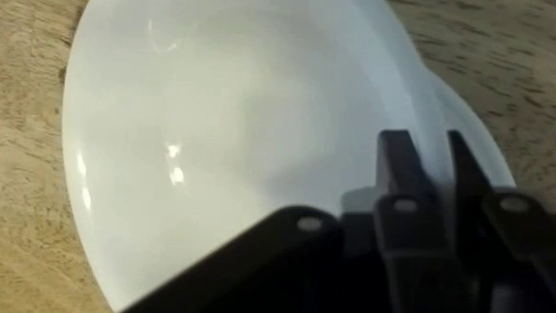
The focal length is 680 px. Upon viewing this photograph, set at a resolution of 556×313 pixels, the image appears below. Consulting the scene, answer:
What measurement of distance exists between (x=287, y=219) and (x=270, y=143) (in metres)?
0.091

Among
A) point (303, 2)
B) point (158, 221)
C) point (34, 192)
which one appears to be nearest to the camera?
point (303, 2)

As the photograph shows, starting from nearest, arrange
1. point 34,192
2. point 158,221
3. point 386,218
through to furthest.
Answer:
1. point 386,218
2. point 158,221
3. point 34,192

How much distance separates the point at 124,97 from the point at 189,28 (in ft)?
0.115

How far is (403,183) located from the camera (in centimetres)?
14.0

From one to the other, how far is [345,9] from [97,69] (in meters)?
0.092

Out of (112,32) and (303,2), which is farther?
(112,32)

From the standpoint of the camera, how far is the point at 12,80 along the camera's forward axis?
1.087ft

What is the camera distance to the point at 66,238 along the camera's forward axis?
1.127ft

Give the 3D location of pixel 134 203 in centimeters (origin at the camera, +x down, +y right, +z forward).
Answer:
(1.5, -4.7, 23.1)

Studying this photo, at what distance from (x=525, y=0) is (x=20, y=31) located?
8.96 inches

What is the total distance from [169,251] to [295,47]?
82mm

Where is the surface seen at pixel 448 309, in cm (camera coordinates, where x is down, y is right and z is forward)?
(2.0, 2.3, 9.4)

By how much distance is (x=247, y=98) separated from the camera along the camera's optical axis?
0.692 ft

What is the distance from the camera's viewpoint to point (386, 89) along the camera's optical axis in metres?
0.173

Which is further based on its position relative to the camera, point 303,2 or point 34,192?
point 34,192

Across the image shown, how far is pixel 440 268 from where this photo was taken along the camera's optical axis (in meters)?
0.103

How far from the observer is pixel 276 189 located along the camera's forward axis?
217mm

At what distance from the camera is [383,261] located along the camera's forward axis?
0.107 metres

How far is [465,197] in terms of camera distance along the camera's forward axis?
138 mm

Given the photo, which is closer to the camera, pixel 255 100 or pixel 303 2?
pixel 303 2

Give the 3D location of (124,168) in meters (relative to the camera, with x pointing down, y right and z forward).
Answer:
(0.004, -0.051, 0.231)

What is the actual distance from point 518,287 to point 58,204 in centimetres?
27.2
